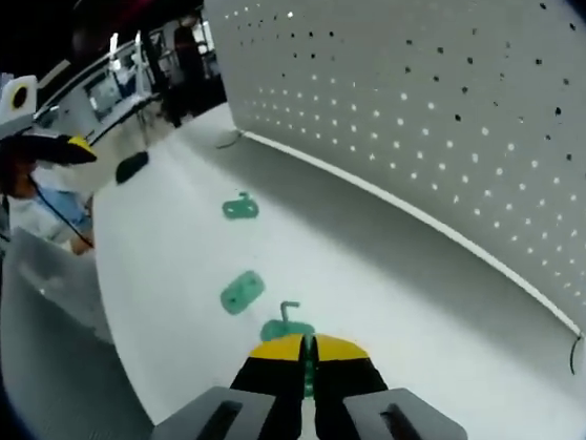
Question: What's the z-distance of pixel (269, 394) from the camera? Round it.
Answer: ~5 cm

Question: From the camera, how far is the round white table at (389, 287)? Round it.
Answer: ~18 cm

Question: Estimate the distance from the camera to the white perforated mounting plate at (441, 108). Round it.
Answer: ~14 cm

Question: Distance from camera: which is greater, pixel (375, 164) or pixel (398, 376)?
Answer: pixel (375, 164)

Question: Now find how far the round white table at (389, 287) is from the white perforated mounting plate at (441, 108). Round it.
Answer: ~17 cm

Question: How far is pixel (441, 173) from me, looking through this camera? Round it.
Answer: ~17 cm

Question: Can you tell how far pixel (467, 374) is from the camera? Round it.
Answer: ~11 cm

Question: What's the depth of pixel (283, 316) in this frame? Round it.
Answer: ~18 cm

